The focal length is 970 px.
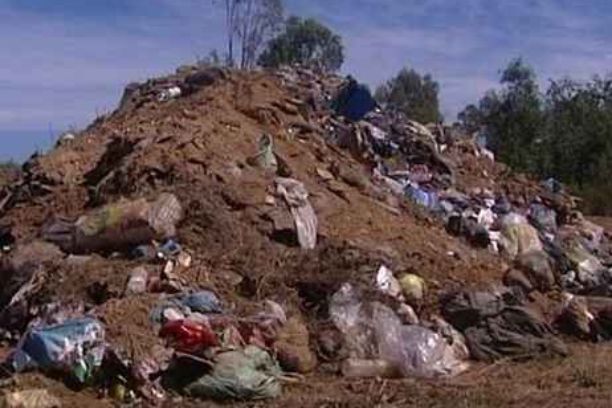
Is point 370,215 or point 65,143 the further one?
point 65,143

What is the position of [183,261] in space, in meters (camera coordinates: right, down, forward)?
(-0.94, 0.44, 7.44)

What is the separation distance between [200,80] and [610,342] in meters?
6.25

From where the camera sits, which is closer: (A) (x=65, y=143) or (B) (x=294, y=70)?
(A) (x=65, y=143)

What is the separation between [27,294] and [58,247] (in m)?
0.80

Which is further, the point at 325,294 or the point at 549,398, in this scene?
the point at 325,294

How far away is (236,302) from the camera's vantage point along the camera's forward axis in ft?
23.2

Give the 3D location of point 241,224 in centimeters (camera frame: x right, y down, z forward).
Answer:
(-53, 17, 803)

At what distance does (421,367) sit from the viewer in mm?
6631

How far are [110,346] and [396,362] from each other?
6.38ft

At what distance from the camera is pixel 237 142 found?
9635 millimetres

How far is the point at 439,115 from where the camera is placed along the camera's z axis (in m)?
28.8

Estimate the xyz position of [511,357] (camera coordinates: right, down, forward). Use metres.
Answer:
(1.50, 1.11, 7.09)

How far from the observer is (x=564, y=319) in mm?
8037

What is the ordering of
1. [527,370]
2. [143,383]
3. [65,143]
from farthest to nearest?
[65,143], [527,370], [143,383]

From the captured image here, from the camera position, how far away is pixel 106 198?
8778 millimetres

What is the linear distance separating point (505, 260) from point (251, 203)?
9.23 ft

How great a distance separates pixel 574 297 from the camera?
28.8 feet

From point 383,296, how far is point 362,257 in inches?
25.6

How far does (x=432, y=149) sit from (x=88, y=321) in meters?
7.56

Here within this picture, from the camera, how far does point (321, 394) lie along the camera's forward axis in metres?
6.06

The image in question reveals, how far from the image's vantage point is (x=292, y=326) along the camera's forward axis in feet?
22.2

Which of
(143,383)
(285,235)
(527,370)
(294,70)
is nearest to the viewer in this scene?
(143,383)
